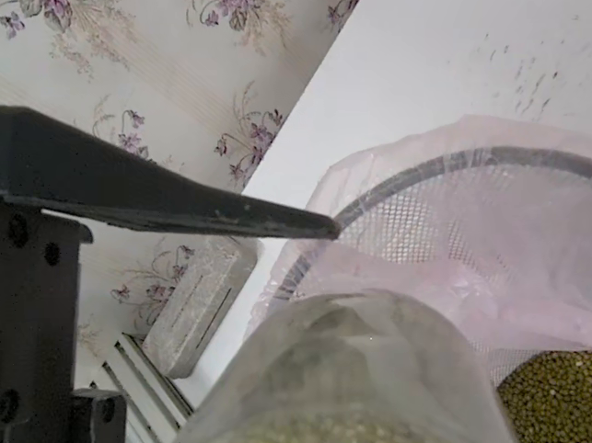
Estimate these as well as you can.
In this image, the depth of pixel (205, 312) is roughly 72 cm.
The range from the camera to pixel (3, 434) is 16 cm.
Going straight from pixel (450, 104) to pixel (215, 175) covers 32 cm.
Of pixel (197, 341) and pixel (574, 236), the camera is closer to pixel (574, 236).
Pixel (3, 23) and pixel (205, 312) sit about 33 cm from each other.
The image puts pixel (215, 175) at a depth of 82 cm.
Taking depth into account, pixel (3, 434) and pixel (197, 341) are 57 cm apart.
The distance from the camera to pixel (450, 104) comes out to 64 cm.
